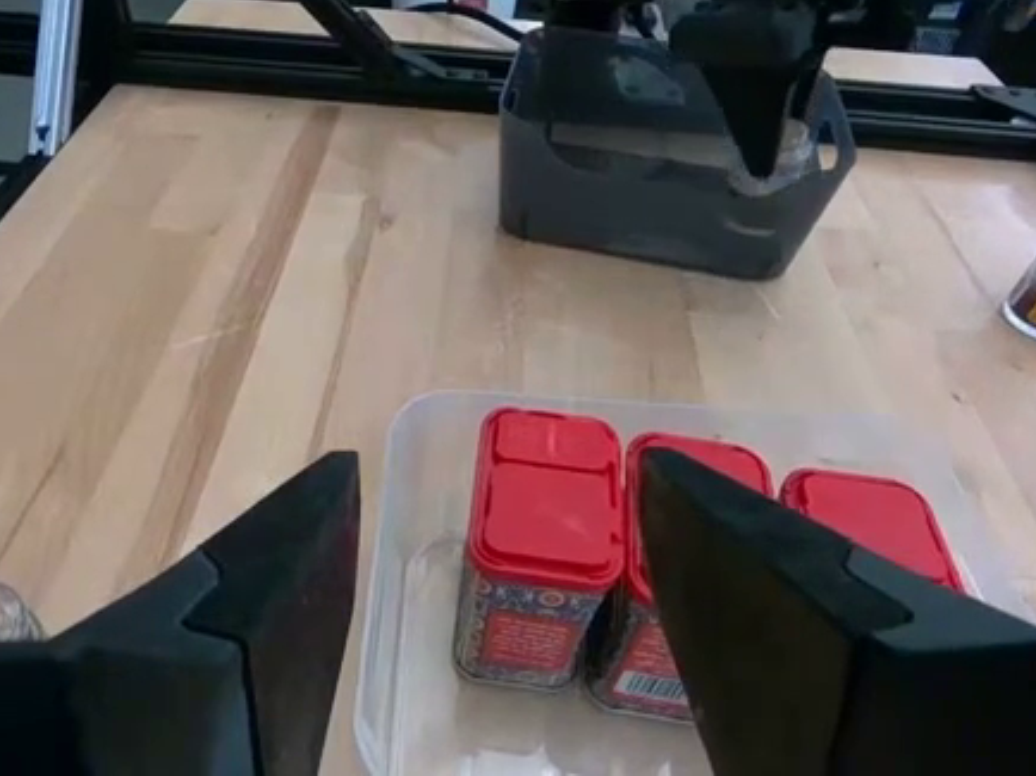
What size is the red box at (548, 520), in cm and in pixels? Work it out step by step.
Real span ~ 9.7 cm
Opposite edges: (527, 685), (563, 413)
Span in pixels = sqrt((563 - 527)**2 + (685 - 413)**2) = 274 px
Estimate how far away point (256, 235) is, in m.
0.478
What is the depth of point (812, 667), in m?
0.066
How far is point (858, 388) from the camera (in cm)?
40.4
